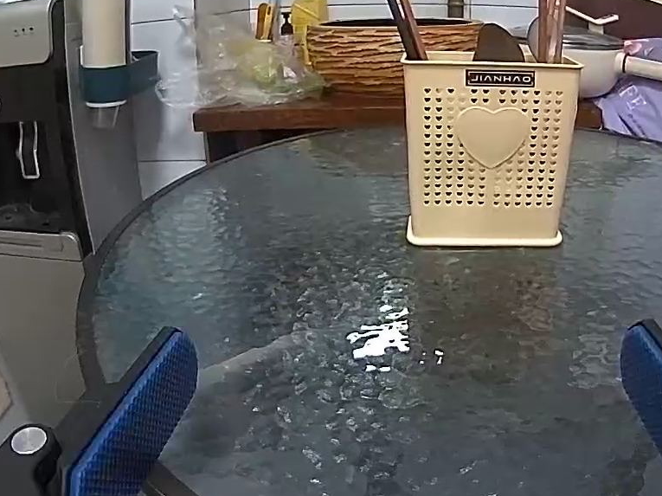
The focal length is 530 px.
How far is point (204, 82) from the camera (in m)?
0.963
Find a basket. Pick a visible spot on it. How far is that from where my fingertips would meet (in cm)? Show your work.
Where the fingertips would meet: at (409, 313), depth ≈ 13.1 cm
Basket: at (490, 129), depth ≈ 40.8 cm
Ahead = object depth - fingertip depth = 40.8 - 13.1 = 27.7 cm
Right of the fingertips ≈ 6.2 cm
Down from the fingertips ≈ -7.0 cm
Total distance = √(ahead² + right² + down²) = √(27.7² + 6.2² + (-7.0)²) = 29.2 cm
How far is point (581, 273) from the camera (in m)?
0.403
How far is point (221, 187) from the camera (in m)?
0.581
